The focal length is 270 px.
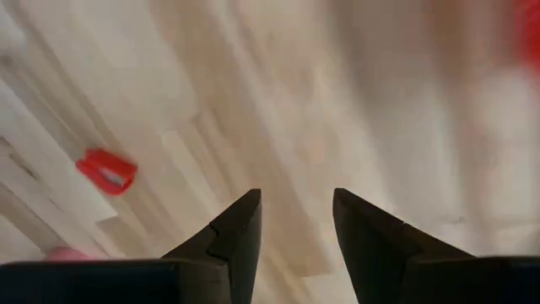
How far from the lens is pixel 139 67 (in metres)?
0.168

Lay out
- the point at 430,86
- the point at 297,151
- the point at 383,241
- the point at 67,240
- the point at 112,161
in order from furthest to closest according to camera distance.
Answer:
1. the point at 67,240
2. the point at 112,161
3. the point at 297,151
4. the point at 430,86
5. the point at 383,241

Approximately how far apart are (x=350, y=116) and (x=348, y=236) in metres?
0.092

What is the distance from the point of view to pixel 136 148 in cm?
20.2

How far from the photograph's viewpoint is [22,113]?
0.202 meters

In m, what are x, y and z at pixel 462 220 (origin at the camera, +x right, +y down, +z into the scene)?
(0.129, 0.047, 0.187)

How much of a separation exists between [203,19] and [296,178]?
11.4 cm

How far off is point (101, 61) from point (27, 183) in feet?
0.525

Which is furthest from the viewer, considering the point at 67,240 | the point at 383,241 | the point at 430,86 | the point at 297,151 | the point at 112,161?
the point at 67,240

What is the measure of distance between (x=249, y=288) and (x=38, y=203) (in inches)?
10.95

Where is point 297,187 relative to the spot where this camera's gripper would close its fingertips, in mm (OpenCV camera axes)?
(5, 6, 87)

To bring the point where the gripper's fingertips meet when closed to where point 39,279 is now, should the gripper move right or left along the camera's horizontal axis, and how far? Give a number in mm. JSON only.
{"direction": "left", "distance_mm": 41}

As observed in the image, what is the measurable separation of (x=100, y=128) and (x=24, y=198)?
138 mm

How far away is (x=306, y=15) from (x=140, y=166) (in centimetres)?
16.2

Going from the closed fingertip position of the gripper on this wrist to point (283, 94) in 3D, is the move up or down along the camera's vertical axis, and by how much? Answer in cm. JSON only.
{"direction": "up", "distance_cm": 5.3}

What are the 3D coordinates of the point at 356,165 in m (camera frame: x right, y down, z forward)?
(0.053, 0.008, 0.179)

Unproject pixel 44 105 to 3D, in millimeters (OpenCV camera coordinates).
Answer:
(-167, -34, 195)

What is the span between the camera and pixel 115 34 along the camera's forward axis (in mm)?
160

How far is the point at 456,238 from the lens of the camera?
197 millimetres

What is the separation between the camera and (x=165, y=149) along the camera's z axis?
0.198 m

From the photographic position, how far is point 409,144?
0.542ft

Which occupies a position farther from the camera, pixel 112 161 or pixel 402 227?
pixel 112 161

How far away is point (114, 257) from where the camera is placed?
0.283 metres

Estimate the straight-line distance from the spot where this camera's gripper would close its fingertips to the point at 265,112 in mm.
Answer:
77

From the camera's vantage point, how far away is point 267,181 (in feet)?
0.649

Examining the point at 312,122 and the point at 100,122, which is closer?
the point at 312,122
